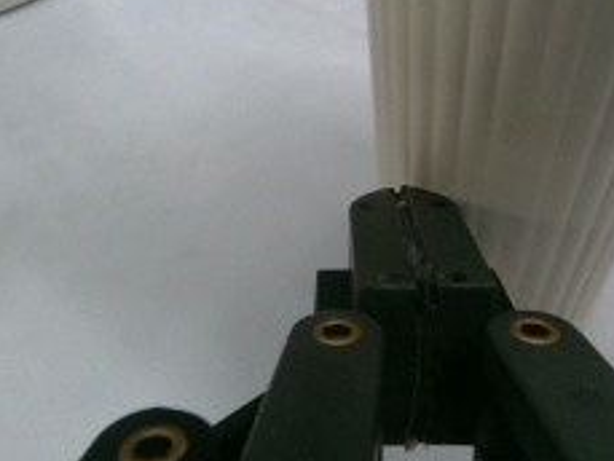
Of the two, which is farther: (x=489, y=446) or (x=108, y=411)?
(x=108, y=411)

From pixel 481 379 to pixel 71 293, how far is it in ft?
0.42

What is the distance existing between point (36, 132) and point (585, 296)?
18.7 cm

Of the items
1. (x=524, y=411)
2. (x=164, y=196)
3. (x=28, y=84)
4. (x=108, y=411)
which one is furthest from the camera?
(x=28, y=84)

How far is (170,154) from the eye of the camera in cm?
19.5

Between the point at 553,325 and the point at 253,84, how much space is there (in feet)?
0.53

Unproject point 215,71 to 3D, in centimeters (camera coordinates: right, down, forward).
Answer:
(-3.4, -6.0, 21.8)

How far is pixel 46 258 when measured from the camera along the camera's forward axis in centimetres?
17.7

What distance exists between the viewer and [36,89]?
227 mm

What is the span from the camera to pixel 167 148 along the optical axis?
7.76 inches

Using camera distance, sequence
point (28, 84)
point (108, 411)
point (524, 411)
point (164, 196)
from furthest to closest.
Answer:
point (28, 84), point (164, 196), point (108, 411), point (524, 411)

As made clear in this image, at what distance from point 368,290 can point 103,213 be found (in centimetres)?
12.8

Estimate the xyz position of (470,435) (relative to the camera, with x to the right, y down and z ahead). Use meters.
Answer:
(0.023, 0.028, 0.080)

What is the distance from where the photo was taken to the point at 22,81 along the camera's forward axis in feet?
0.76

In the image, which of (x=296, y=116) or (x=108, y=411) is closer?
(x=108, y=411)

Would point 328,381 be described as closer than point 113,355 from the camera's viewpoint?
Yes

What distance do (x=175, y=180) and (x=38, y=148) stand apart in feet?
0.18

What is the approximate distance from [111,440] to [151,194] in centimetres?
13.2

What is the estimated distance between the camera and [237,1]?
0.24m

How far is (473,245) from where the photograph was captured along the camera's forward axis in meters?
0.09

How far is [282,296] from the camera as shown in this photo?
0.514 feet

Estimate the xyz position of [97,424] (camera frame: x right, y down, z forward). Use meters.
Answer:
(-0.049, 0.046, 0.144)

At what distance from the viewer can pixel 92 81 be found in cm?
22.5
